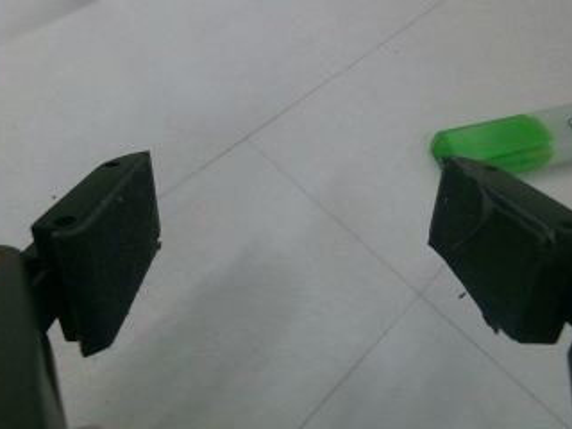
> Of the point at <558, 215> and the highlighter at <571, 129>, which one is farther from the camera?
the highlighter at <571, 129>
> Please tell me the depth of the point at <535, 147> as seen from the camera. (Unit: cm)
15.6 centimeters
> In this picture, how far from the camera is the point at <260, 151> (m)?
0.163 meters
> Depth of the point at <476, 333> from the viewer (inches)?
5.2 inches
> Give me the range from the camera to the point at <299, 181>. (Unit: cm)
15.7 centimeters
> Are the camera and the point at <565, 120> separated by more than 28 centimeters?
no
